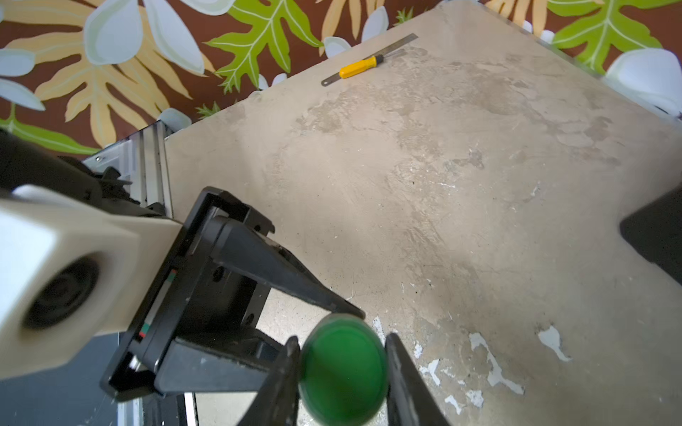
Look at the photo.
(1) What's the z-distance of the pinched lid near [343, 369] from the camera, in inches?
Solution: 3.3 inches.
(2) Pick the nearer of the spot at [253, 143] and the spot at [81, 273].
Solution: The spot at [81, 273].
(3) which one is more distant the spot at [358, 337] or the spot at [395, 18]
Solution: The spot at [395, 18].
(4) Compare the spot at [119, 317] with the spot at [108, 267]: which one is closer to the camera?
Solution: The spot at [108, 267].
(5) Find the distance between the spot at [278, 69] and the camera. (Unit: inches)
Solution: 21.0 inches.
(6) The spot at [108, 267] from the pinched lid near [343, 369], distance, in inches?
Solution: 3.1 inches.
